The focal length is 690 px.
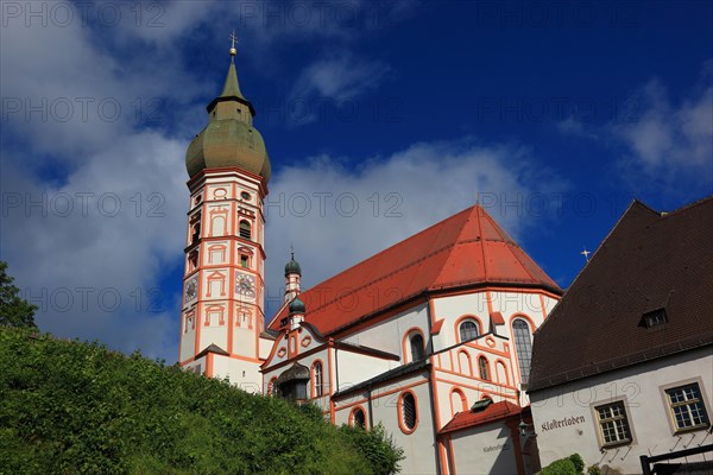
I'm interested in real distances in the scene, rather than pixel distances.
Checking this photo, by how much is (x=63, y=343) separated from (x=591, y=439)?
15.7 m

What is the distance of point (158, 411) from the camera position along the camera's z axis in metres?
18.8

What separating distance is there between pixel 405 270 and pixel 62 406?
2338cm

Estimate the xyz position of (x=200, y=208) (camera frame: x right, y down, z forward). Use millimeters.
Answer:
(-9953, -1854, 43844)

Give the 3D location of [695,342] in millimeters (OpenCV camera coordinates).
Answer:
(8787, 2724, 17828)

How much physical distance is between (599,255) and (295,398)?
1741cm

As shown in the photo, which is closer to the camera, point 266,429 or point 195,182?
point 266,429

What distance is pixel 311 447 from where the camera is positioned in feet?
66.3

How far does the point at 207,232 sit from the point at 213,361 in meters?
8.31

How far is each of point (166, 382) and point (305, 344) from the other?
14291mm

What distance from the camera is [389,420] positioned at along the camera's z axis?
29.2 m

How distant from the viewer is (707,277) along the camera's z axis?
19.0 meters

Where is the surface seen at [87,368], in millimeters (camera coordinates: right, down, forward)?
(-7099, 3463, 18156)

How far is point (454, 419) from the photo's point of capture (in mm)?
26953

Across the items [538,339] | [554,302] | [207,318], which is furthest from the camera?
[207,318]

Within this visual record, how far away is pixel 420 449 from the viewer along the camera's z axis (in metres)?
27.4

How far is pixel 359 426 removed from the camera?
1131 inches

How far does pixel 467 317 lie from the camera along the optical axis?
105 feet

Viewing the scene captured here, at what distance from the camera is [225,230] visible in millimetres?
42469

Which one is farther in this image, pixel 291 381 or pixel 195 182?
pixel 195 182

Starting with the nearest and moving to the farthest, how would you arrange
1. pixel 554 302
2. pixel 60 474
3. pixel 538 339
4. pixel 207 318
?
1. pixel 60 474
2. pixel 538 339
3. pixel 554 302
4. pixel 207 318

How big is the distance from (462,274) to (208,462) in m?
18.5

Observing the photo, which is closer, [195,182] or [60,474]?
[60,474]
